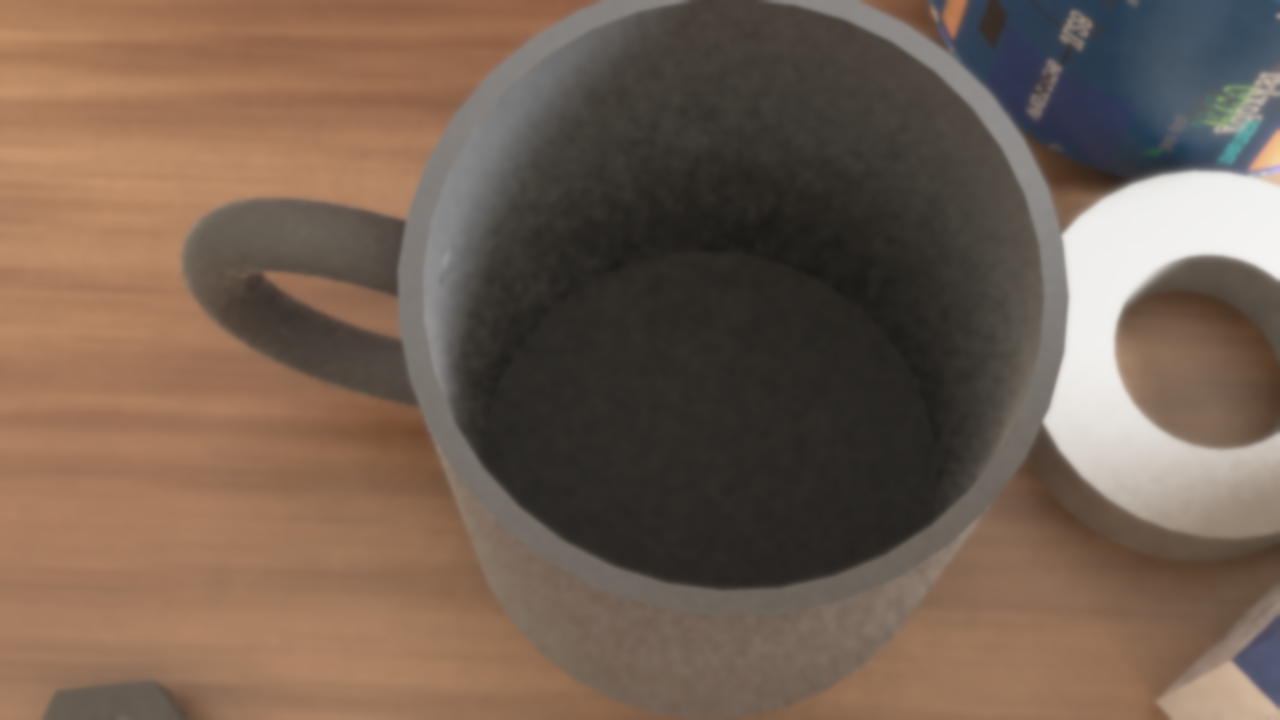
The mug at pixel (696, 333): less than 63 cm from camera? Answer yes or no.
yes
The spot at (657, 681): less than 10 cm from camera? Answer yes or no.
no
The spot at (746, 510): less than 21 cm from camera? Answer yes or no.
no
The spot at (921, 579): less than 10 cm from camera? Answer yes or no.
no
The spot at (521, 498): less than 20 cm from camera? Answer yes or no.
no
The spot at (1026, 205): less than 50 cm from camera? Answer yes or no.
yes
